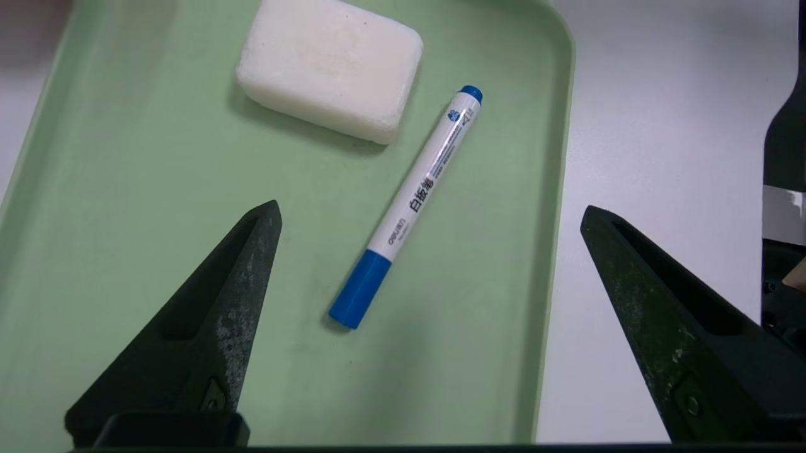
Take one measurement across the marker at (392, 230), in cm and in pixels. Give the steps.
Physical size ≈ 14.1 cm
Endpoints: (340, 323), (475, 87)
Size in the image = sqrt((475 - 340)^2 + (323 - 87)^2) = 272 px
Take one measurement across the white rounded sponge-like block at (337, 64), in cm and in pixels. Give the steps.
Physical size ≈ 8.3 cm
Endpoints: (248, 35), (410, 89)
Size in the image = sqrt((410 - 248)^2 + (89 - 35)^2) = 171 px
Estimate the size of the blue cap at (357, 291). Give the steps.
Physical size ≈ 3.8 cm
Endpoints: (340, 323), (379, 254)
Size in the image = sqrt((379 - 340)^2 + (323 - 254)^2) = 79 px
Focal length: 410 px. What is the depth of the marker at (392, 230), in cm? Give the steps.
Distance from the camera = focal length * physical size / size in the image = 410 * 14.1 / 272 = 21.3 cm
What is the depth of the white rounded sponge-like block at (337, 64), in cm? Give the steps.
Distance from the camera = focal length * physical size / size in the image = 410 * 8.3 / 171 = 19.9 cm
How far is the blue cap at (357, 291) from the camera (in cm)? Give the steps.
Distance from the camera = focal length * physical size / size in the image = 410 * 3.8 / 79 = 19.7 cm
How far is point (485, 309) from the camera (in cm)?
21.7
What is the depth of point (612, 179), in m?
0.238
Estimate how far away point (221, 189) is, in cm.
21.0
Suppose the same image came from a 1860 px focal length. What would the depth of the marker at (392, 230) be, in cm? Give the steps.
Distance from the camera = focal length * physical size / size in the image = 1860 * 14.1 / 272 = 96.4 cm
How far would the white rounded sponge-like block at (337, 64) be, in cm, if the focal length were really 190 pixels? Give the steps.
Distance from the camera = focal length * physical size / size in the image = 190 * 8.3 / 171 = 9.2 cm
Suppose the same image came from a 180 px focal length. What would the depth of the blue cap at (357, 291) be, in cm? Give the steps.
Distance from the camera = focal length * physical size / size in the image = 180 * 3.8 / 79 = 8.7 cm
